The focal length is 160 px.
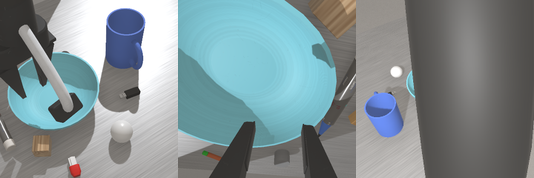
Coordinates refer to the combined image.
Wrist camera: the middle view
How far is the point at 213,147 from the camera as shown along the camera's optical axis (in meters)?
0.285

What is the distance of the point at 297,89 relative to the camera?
0.545ft

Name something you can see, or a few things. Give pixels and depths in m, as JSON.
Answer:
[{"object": "pen", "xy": [211, 155], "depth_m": 0.294}, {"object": "marker", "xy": [350, 83], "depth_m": 0.149}, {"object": "block", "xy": [338, 6], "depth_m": 0.096}, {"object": "cap", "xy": [282, 158], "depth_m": 0.264}, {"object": "bowl", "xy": [234, 62], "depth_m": 0.161}]

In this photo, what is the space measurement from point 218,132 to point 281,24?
0.462ft

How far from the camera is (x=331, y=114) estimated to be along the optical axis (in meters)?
0.182

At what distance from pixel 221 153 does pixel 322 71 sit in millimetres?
251

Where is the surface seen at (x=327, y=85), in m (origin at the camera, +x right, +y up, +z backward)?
(0.052, 0.003, -0.129)

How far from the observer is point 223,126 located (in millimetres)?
195

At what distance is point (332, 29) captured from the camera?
10.6 centimetres

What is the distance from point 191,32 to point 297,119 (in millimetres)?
131

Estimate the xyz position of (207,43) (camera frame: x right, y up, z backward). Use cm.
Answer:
(-5.4, 4.1, -15.0)

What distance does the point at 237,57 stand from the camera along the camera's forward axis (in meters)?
0.156

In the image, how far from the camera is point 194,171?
2262 millimetres

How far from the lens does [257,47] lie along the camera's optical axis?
0.148 m
